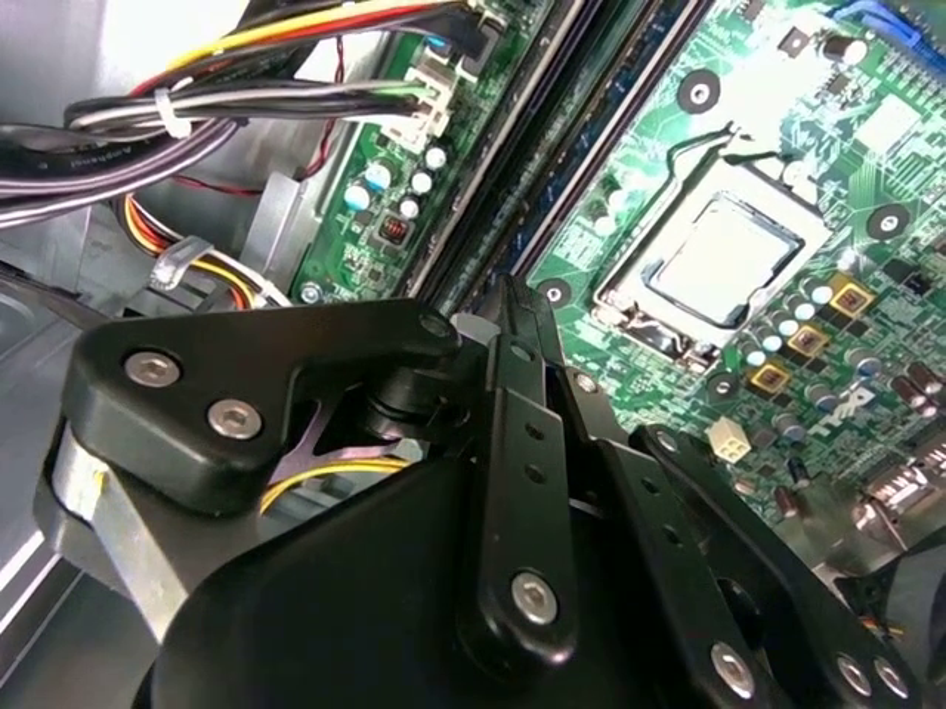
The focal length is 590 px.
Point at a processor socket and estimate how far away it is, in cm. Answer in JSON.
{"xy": [725, 237], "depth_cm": 18.2}
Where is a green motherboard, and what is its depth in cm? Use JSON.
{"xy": [744, 272], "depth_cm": 18.8}
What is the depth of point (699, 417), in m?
0.23
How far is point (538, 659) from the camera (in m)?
0.06
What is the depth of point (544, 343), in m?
0.14
